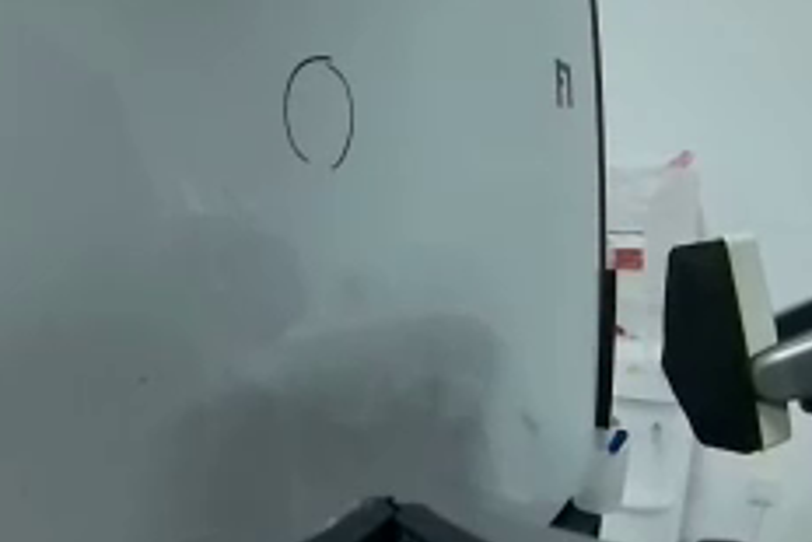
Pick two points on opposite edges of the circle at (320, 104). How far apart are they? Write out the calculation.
Actual span ≈ 6.8 cm
Edge pixels: (320, 54), (320, 166)
Apparent span = 166 - 54 = 112 px
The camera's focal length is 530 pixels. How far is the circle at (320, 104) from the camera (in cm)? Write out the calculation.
Distance from the camera = focal length × actual span / apparent span = 530 × 6.8 / 112 = 32.2 cm
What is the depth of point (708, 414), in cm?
24.7
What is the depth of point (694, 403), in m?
0.256
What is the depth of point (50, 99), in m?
0.191
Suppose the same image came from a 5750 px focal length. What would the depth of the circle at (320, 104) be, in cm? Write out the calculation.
Distance from the camera = focal length × actual span / apparent span = 5750 × 6.8 / 112 = 349.1 cm
